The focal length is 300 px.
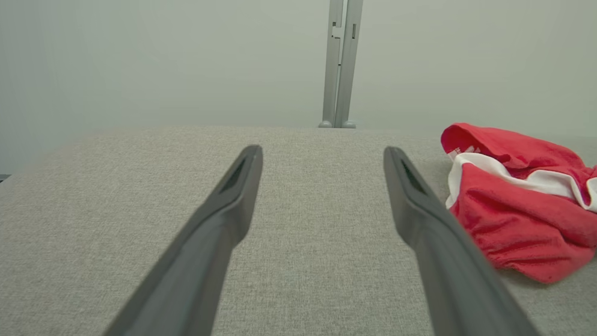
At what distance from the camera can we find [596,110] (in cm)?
82.9

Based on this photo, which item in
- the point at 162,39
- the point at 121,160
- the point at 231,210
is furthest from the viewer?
the point at 162,39

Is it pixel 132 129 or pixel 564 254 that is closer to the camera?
pixel 564 254

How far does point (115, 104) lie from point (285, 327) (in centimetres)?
78.4

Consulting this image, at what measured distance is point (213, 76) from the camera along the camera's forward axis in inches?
29.28

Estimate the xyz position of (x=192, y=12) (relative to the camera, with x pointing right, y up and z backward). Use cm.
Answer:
(-24.8, 36.2, -65.8)

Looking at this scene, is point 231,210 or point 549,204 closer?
point 231,210

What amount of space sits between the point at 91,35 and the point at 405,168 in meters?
0.846

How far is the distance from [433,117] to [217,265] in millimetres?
878

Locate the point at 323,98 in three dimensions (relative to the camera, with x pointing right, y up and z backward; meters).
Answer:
(0.069, 0.191, -0.785)

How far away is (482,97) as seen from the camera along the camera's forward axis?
798mm

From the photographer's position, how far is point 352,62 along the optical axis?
0.735 meters

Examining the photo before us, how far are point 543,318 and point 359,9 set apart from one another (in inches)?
26.32

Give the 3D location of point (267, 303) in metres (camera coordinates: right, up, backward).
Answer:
(-0.023, -0.101, -0.230)

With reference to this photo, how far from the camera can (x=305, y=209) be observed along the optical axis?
31.0 centimetres

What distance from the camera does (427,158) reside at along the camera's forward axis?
1.309 ft

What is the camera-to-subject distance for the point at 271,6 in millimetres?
656

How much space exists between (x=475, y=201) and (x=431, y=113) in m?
0.651

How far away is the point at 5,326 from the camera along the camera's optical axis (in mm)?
214

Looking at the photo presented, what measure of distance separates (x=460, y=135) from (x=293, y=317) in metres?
0.254

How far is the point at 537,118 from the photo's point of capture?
0.839 meters

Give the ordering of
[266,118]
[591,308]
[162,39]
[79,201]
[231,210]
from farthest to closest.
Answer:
[266,118] → [162,39] → [79,201] → [591,308] → [231,210]
